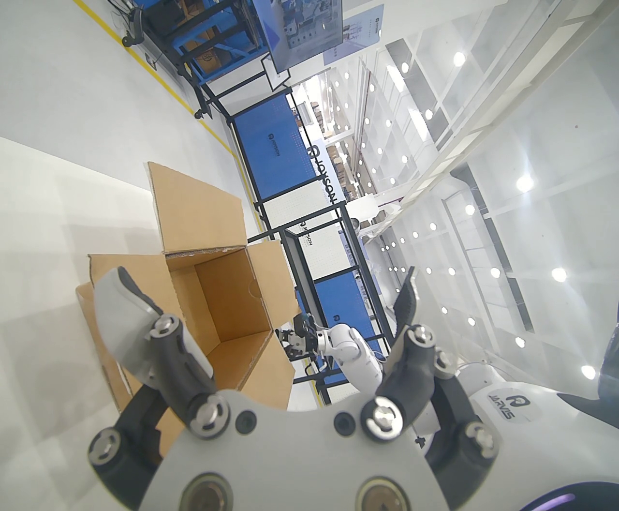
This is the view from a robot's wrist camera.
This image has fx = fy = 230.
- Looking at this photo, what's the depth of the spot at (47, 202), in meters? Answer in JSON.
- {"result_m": 0.31}
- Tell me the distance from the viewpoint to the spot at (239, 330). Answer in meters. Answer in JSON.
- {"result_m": 0.61}
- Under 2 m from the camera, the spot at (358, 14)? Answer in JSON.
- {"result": false}
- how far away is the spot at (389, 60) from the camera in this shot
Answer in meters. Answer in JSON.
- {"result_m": 4.13}
